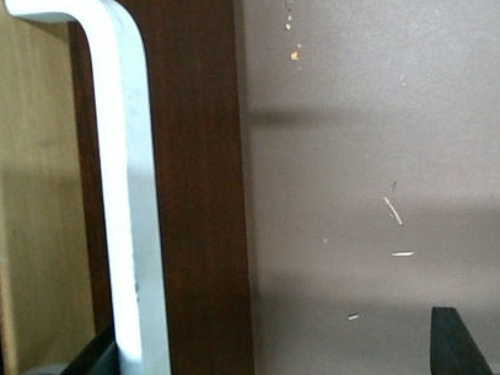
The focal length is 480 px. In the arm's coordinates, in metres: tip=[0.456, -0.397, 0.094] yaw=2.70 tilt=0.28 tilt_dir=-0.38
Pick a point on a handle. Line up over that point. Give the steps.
Handle: at (109, 25)
Spot straight below the gripper: (355, 231)
Error right in the picture ≈ -0.030 m
Error up in the picture ≈ 0.095 m
Picture right, in the arm's axes = (cos(yaw), sin(yaw)) = (cos(2.70), sin(2.70)) = (-0.904, 0.427)
Picture up, in the arm's axes = (-sin(yaw), cos(yaw)) = (-0.427, -0.904)
Move = error right · picture right + error up · picture up = -0.030 · (-0.904, 0.427) + 0.095 · (-0.427, -0.904) = (-0.013, -0.099) m
New position = tip + move = (0.456, -0.397) + (-0.013, -0.099) = (0.443, -0.496) m
Length of the move = √((-0.013)² + (-0.099)²) = 0.100 m
Lined up already (within 0.02 m)? 0.100 ≥ 0.02, so no
